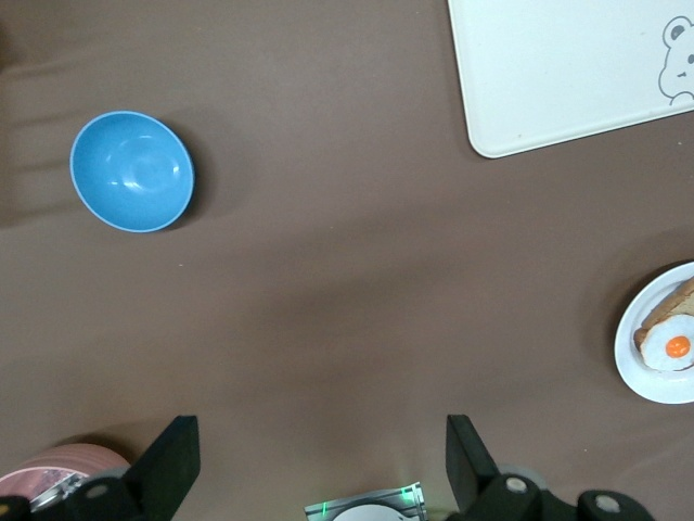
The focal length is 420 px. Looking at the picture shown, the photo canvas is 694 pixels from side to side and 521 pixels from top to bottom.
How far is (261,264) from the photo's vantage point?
558mm

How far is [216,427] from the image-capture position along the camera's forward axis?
0.624m

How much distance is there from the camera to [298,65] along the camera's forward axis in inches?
19.42

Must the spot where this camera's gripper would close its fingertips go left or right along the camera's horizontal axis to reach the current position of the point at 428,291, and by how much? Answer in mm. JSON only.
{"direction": "right", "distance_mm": 118}

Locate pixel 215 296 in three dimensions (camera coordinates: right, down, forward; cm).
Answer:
(-18.3, 4.3, 56.8)

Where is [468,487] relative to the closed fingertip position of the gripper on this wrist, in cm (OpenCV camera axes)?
(4.4, 0.1, -4.5)

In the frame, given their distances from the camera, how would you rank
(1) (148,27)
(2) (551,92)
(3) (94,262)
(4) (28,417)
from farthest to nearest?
(4) (28,417)
(3) (94,262)
(2) (551,92)
(1) (148,27)

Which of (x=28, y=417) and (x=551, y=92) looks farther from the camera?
(x=28, y=417)

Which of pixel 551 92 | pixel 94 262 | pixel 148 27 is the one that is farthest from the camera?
pixel 94 262

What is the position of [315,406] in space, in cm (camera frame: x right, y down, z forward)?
(-5.2, 20.9, 62.1)

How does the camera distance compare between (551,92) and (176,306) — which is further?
(176,306)

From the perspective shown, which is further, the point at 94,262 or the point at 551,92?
the point at 94,262

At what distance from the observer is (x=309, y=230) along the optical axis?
1.798 feet

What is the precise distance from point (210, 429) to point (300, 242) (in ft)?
1.042

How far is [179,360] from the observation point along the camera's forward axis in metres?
0.591

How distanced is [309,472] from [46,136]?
0.587 meters

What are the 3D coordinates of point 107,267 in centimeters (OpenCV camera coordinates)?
(-31.9, 0.3, 55.0)

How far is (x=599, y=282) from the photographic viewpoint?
0.587 m

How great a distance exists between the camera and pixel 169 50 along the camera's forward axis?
48.3cm

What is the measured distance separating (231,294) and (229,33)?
0.320 m

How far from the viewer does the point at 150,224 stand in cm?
50.5

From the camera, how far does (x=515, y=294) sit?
0.586m

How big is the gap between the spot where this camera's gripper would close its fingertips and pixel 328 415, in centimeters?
49.0

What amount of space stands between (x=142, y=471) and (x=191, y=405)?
547 mm

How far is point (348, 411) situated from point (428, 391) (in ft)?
0.404

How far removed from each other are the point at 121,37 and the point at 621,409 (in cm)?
85.6

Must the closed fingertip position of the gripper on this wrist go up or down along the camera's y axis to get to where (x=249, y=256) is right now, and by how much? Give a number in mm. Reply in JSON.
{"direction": "up", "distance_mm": 73}
